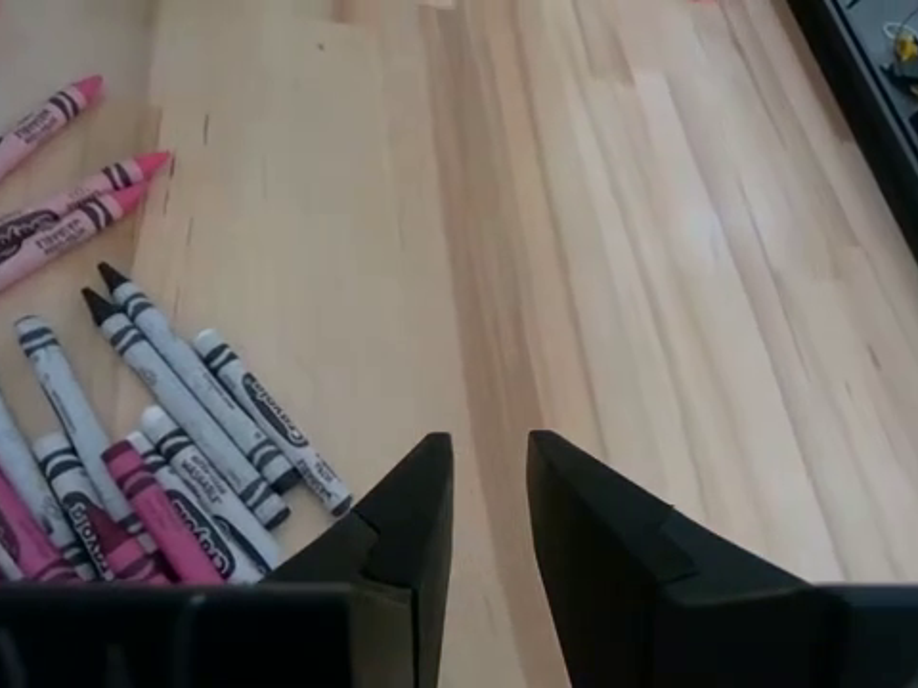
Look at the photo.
**which way from the silvery-grey crayon seen at 121,333 are the jaws in the image, right or left?**
right

**Is the claw hovering to the right of the pinkish-red crayon seen at 6,516?**
yes

**With respect to the picture, does the pinkish-red crayon seen at 6,516 head down or up to reach the silvery-grey crayon seen at 121,333?**
up

**With a forward move of 6.5 inches, do the fingertips end up short of where they'd be level with the silvery-grey crayon seen at 121,333?**
no

